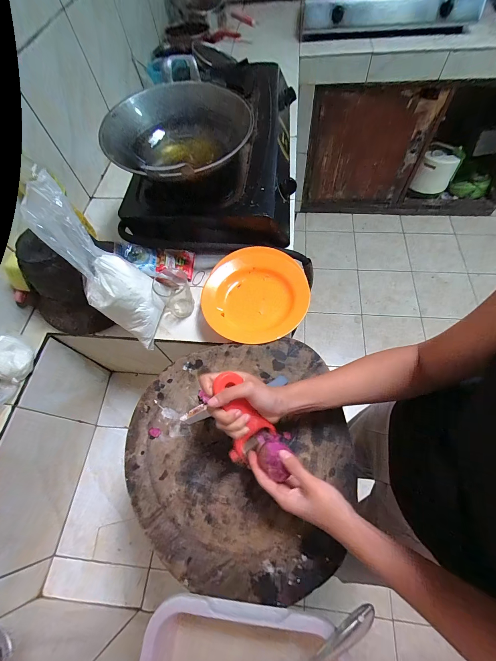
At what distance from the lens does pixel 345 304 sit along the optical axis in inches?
57.21

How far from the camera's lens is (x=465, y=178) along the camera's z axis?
1.627 m

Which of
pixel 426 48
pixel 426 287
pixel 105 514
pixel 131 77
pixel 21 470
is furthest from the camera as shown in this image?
pixel 426 287

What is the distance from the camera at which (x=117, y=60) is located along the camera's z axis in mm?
838

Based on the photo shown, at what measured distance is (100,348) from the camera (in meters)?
0.684

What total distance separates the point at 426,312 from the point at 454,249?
1.606 feet

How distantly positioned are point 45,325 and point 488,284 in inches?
75.13

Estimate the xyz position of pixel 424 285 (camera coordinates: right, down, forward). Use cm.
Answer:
(96.6, -24.9, 148.6)

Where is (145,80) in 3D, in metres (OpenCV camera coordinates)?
(-0.366, -0.892, 0.967)

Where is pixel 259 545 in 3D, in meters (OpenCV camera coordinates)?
(0.016, 0.291, 0.368)

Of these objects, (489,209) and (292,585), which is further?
(489,209)

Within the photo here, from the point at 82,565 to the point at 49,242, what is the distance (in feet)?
2.392

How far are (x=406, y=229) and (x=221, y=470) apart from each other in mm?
1787

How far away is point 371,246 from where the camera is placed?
1.603m

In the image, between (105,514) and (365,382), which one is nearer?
(365,382)

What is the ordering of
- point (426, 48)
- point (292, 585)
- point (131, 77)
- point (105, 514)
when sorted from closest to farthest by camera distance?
point (292, 585)
point (105, 514)
point (131, 77)
point (426, 48)

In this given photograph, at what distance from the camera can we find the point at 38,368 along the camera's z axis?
1.928 ft

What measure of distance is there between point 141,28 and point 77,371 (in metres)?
1.137

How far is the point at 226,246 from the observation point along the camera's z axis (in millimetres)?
594

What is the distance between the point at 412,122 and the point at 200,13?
1001mm

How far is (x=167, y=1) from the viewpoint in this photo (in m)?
1.018

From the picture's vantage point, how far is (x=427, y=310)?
1.411 metres

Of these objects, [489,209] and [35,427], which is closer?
[35,427]
